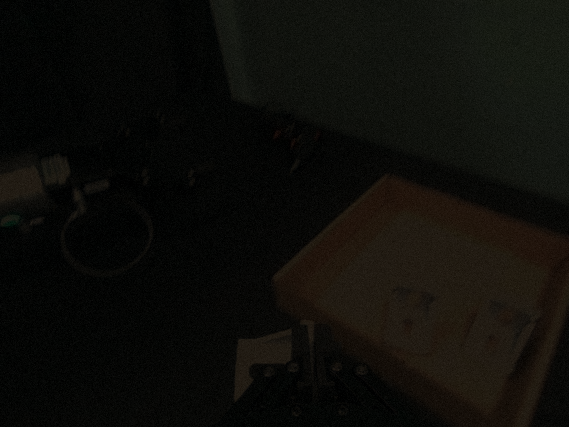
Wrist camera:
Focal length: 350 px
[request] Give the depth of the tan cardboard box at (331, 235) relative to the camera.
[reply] 35.7 cm
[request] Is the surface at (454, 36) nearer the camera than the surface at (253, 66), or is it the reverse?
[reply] The surface at (454, 36)
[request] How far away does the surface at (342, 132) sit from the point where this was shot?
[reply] 58.9 cm
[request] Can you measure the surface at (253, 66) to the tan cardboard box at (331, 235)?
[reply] 84.8 cm
